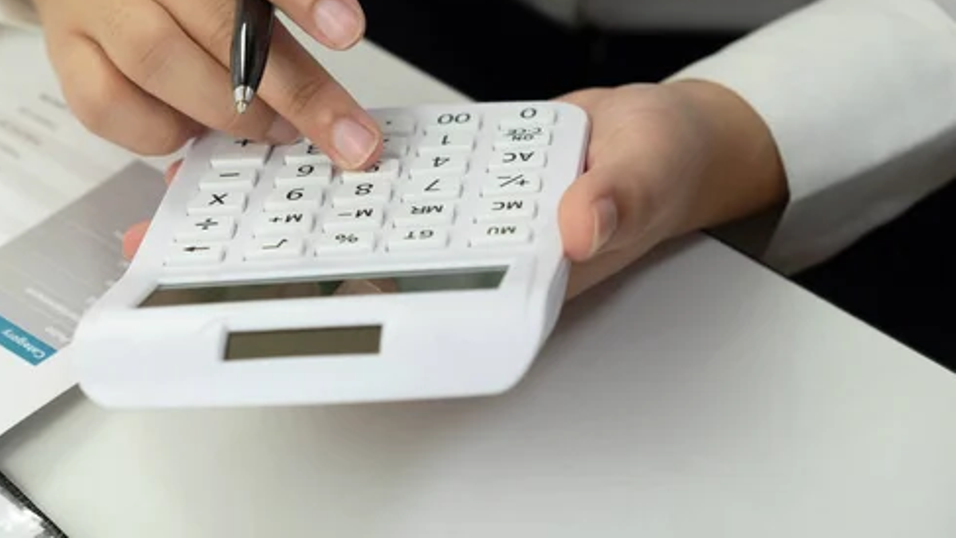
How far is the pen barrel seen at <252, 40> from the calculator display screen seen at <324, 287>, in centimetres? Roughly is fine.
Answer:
Roughly 8 centimeters
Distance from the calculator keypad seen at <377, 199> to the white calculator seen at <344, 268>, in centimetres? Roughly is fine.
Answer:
Roughly 3 centimeters
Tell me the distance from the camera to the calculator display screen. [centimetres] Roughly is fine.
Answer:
Roughly 53 centimeters
